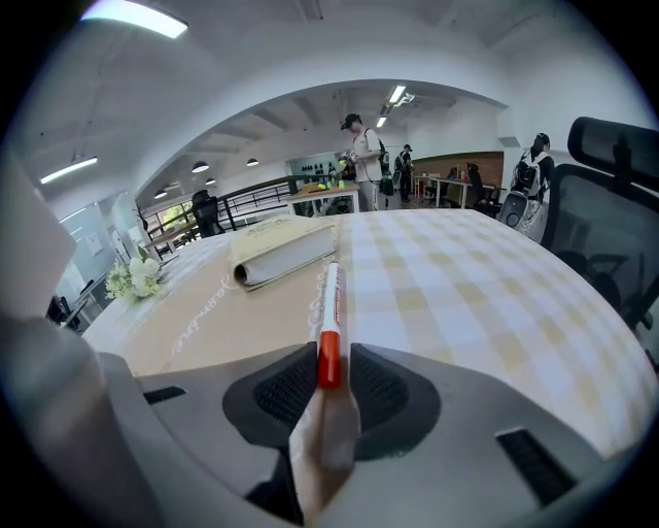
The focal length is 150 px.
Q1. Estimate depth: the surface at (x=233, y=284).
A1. Roughly 8.9 inches

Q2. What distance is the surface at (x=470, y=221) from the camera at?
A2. Roughly 12.6 inches

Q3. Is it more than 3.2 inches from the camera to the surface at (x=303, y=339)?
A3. Yes

